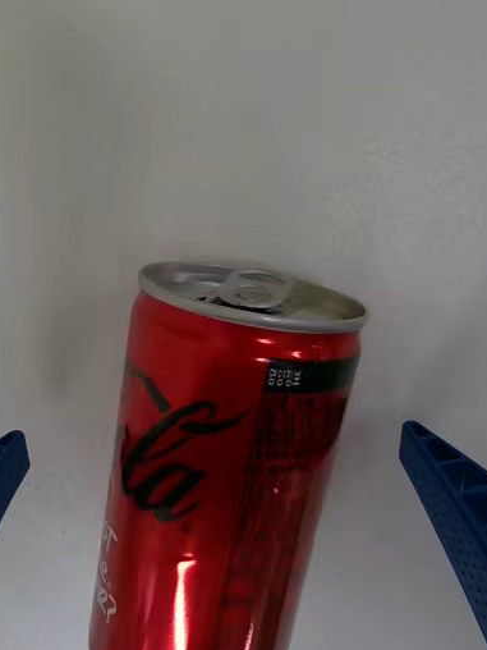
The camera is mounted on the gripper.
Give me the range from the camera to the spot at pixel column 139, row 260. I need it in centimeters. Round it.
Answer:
14 centimeters
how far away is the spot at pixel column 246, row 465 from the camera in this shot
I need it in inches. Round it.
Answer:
4 inches
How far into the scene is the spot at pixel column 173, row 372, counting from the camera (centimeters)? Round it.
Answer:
10 centimeters
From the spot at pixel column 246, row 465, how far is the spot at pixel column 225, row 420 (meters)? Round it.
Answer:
0.01 meters
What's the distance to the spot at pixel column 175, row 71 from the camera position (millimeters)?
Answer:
127 millimeters
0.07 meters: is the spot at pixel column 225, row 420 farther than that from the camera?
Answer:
yes
